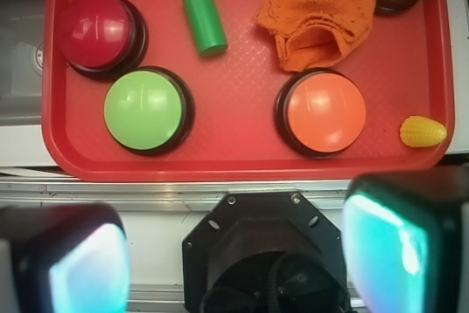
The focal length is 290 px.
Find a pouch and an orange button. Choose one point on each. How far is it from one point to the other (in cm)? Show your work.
Pouch: at (315, 17), depth ≈ 25.6 cm
Orange button: at (323, 112), depth ≈ 25.5 cm
Offset in the image plane ≈ 8.5 cm
Depth offset = 25.6 − 25.5 = 0.1 cm
Distance = √(offset in the image plane² + depth offset²) = √(8.5² + 0.1²) = 8.5 cm
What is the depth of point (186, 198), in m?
0.28
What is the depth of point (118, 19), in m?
0.26
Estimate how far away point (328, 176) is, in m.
0.28
